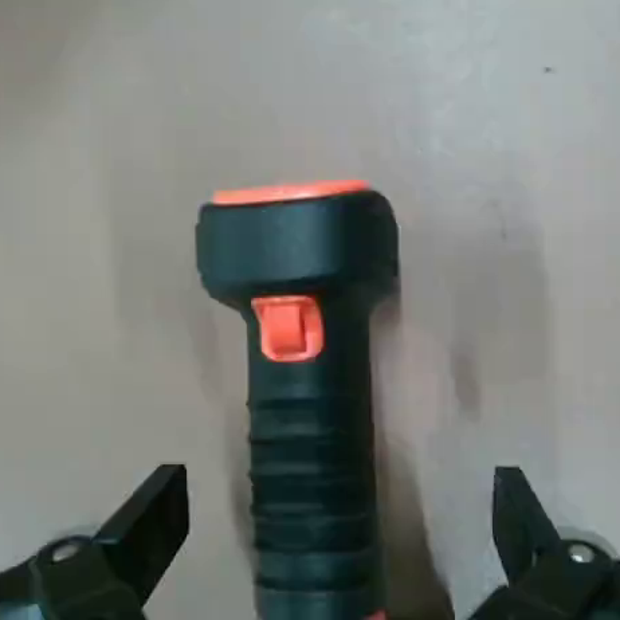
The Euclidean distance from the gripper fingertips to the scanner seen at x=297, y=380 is 4.4 centimetres.
